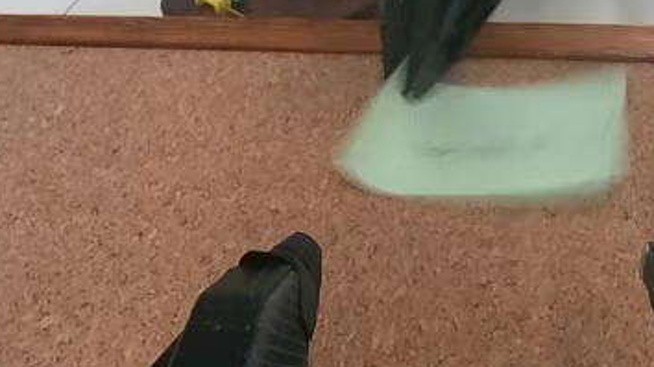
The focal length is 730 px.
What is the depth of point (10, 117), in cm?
23.2
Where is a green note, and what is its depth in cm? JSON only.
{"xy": [551, 139], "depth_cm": 19.7}
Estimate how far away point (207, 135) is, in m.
0.21
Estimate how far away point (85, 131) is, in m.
0.22
